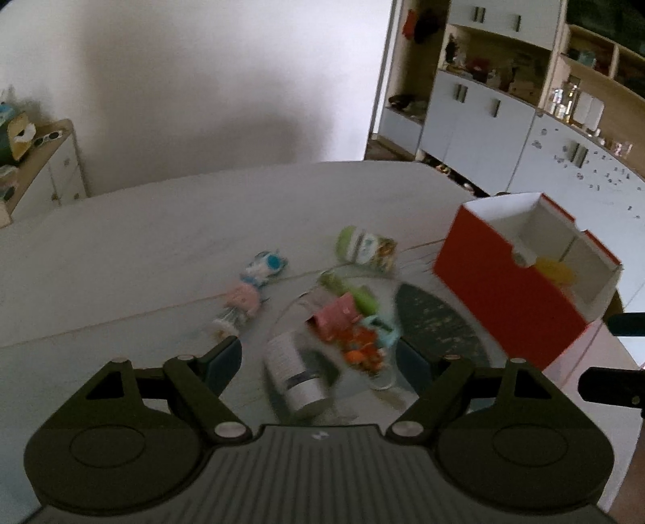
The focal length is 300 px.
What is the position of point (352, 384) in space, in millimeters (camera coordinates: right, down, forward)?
(30, 102, 254)

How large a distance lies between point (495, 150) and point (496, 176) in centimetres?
19.5

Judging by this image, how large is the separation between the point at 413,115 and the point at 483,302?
2.71 m

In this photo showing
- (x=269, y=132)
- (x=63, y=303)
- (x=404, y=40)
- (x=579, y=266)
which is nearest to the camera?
(x=63, y=303)

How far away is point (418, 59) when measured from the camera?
2.35 m

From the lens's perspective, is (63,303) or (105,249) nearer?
(63,303)

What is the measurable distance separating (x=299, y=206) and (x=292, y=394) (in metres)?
0.31

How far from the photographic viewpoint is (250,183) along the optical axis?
494 millimetres

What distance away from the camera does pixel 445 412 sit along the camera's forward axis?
6.5cm

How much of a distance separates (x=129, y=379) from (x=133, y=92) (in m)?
1.10

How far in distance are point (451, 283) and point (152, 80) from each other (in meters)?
1.06

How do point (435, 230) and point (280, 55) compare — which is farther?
point (280, 55)

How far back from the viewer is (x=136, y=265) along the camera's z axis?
32.4 centimetres

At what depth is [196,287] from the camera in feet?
1.03

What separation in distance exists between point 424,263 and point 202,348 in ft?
0.98

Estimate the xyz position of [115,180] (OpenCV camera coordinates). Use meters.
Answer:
(-0.774, -0.339, 0.923)

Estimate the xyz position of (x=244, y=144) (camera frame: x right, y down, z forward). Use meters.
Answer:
(-0.295, -0.492, 1.099)

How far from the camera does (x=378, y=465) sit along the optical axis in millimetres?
48

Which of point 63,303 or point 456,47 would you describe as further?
point 456,47

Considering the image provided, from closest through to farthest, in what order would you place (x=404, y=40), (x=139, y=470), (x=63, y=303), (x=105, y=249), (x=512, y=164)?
(x=139, y=470)
(x=63, y=303)
(x=105, y=249)
(x=512, y=164)
(x=404, y=40)

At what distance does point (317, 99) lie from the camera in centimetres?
109.6

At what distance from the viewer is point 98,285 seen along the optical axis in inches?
11.47

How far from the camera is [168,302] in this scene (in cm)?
29.4
